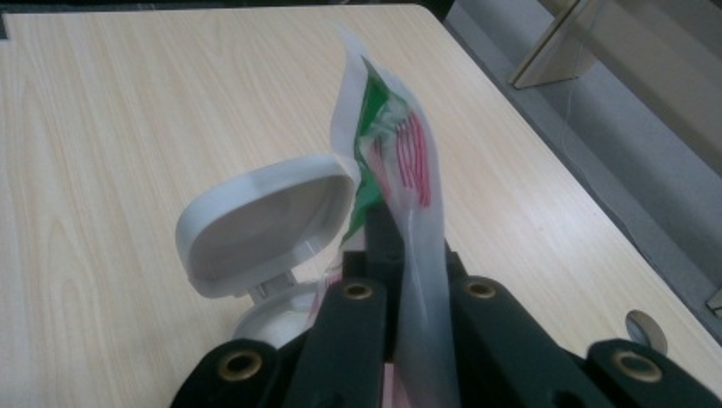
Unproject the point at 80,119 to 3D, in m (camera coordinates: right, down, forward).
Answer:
(-0.238, -0.071, 0.312)

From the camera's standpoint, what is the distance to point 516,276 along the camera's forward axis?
0.369 meters

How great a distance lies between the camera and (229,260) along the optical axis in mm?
155

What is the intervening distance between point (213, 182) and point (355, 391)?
0.997ft

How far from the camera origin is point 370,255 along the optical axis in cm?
8.0

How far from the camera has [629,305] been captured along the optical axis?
0.396 m

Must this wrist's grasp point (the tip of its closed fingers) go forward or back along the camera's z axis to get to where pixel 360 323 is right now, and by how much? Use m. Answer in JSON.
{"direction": "back", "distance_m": 0.051}

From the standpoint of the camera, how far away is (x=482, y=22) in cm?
191.1

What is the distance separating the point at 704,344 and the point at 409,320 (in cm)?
50.4

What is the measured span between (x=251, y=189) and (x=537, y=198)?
0.399 m

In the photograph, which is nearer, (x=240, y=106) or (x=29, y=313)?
(x=29, y=313)

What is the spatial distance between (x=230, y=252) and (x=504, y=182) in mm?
365

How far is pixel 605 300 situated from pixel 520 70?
1.462 meters

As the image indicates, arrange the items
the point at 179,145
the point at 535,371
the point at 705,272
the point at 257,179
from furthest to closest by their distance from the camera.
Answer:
the point at 705,272, the point at 179,145, the point at 257,179, the point at 535,371

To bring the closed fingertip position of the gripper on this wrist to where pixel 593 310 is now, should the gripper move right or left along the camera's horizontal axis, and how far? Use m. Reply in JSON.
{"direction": "right", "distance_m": 0.230}

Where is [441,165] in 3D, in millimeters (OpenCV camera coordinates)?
(92, -42, 417)

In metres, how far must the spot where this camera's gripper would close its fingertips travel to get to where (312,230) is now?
0.078

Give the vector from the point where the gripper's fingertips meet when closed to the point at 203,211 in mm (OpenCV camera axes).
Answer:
(-61, -4, 10)

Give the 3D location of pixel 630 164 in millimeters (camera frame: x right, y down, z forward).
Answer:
(1223, -179, 1660)

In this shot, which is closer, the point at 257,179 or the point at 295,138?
the point at 257,179

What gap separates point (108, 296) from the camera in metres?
0.252

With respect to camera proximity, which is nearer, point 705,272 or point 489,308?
point 489,308

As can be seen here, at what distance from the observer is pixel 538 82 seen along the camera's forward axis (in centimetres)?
170.3

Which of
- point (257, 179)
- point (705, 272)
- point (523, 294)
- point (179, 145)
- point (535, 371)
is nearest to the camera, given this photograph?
point (535, 371)

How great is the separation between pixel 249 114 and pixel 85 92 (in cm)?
14.0

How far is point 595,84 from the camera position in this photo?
193.3 centimetres

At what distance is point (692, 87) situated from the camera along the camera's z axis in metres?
1.208
